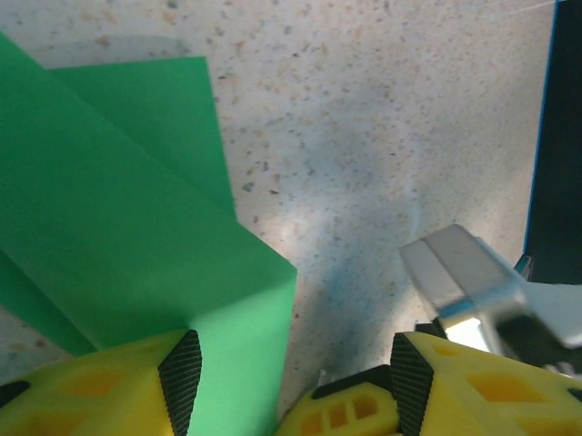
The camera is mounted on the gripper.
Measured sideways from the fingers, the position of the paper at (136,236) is 3.4 centimetres to the left.
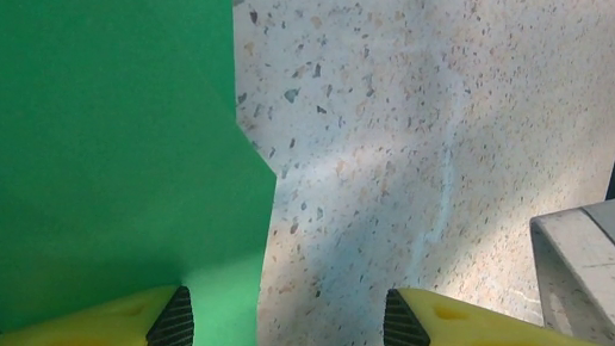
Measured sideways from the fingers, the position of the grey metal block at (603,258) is 5.6 centimetres to the right.
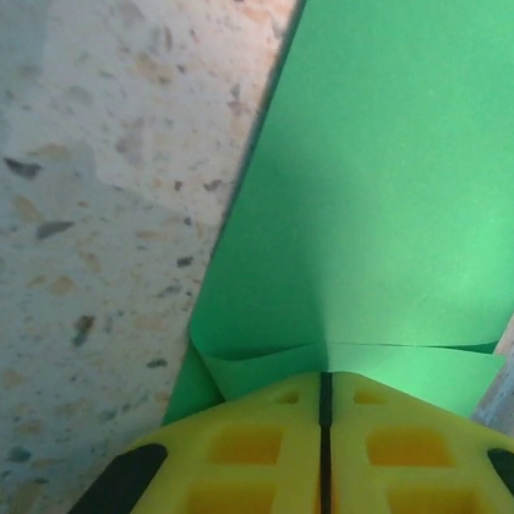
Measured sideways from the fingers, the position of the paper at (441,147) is 2.2 centimetres to the right.
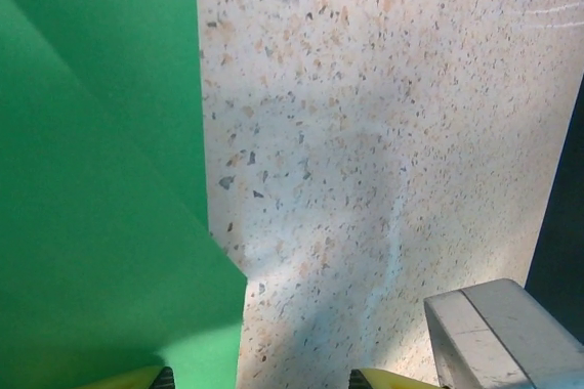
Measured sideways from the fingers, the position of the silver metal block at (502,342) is 5.3 centimetres to the right.
